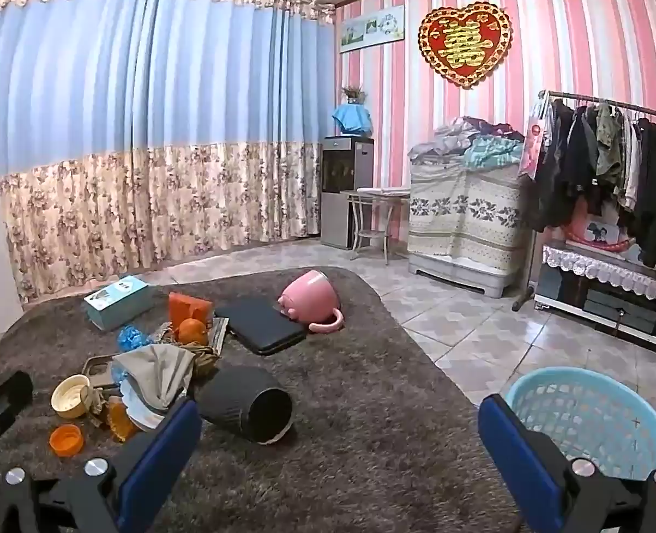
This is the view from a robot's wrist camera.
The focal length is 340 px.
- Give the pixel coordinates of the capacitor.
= Can't see any capacitor.
- From the camera's point of view, which is nearer: point (400, 308) or point (269, 94)?
= point (400, 308)
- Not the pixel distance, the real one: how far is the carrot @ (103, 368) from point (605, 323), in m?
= Not in view.
- Can you see a light blue basket?
= Yep.
